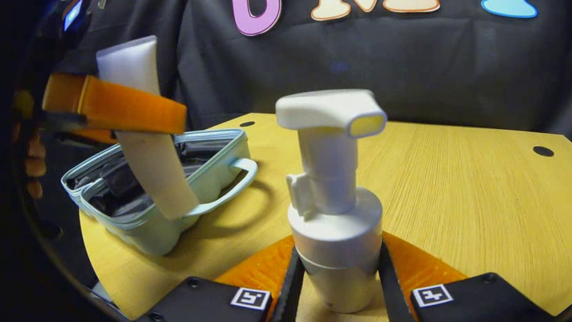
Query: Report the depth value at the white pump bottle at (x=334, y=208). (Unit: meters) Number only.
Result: 0.092
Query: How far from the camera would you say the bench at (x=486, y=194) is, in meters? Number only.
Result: 0.209
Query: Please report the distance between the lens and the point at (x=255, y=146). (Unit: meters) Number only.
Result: 0.569
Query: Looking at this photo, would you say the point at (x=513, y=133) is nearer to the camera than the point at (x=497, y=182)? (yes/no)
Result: no
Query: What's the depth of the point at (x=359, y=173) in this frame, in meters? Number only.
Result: 0.357
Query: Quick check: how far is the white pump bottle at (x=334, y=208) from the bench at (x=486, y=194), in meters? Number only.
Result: 0.280
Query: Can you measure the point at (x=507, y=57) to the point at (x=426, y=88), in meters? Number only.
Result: 0.270
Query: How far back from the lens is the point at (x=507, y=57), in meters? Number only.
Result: 0.275
